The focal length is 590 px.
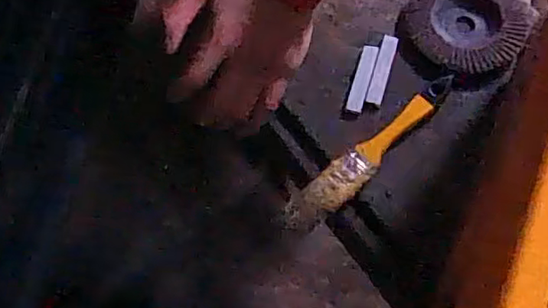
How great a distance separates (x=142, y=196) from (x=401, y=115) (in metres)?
0.336

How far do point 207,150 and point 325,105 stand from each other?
0.890ft

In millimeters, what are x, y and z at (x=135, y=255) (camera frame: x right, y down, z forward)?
(-148, 109, 656)

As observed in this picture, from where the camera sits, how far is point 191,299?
66.9 cm

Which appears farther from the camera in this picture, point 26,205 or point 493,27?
point 26,205

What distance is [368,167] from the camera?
16.72 inches

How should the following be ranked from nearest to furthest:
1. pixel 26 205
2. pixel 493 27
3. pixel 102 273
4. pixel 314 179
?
pixel 314 179 → pixel 493 27 → pixel 26 205 → pixel 102 273

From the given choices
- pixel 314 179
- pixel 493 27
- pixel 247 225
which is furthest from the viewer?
pixel 247 225

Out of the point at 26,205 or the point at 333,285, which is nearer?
the point at 26,205

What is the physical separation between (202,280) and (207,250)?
0.033 meters

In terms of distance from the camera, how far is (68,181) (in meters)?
0.585

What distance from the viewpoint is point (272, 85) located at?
456 mm

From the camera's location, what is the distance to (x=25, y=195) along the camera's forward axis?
54.8 centimetres

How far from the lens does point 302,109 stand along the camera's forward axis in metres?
0.461

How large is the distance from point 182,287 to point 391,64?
0.356 m

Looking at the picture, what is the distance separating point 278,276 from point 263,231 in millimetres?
54

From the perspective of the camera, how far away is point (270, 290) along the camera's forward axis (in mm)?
689

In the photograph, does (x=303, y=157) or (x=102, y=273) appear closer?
(x=303, y=157)

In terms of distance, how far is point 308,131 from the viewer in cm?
45.3

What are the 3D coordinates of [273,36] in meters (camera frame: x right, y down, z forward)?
(0.000, -0.092, 0.460)

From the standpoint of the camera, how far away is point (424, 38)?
47.0cm

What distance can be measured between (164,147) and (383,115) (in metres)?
0.315

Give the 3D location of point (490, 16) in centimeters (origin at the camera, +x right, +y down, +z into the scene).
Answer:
(18.2, -11.6, 47.9)
